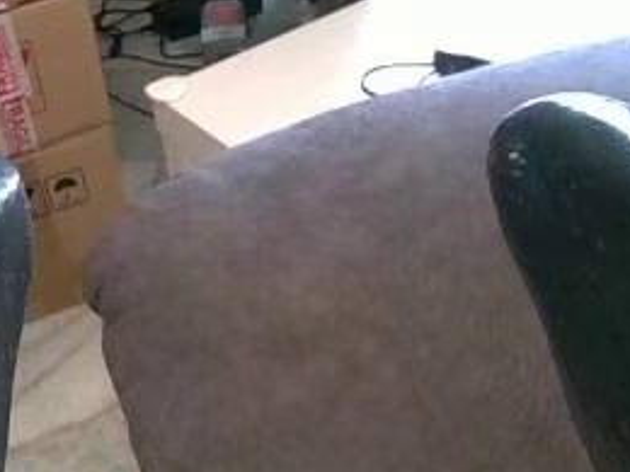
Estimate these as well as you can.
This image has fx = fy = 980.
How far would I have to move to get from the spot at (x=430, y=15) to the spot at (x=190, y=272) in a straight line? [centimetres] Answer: Around 71.7 cm, point to point.
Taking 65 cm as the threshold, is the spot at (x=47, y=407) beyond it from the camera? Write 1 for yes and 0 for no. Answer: 1
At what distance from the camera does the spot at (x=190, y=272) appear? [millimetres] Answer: The depth is 452 mm.
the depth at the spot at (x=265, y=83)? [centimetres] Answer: Roughly 100.6 cm.
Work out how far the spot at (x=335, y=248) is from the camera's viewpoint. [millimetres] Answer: It's about 448 mm away.
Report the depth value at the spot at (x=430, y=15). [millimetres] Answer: I'd say 1096 mm.
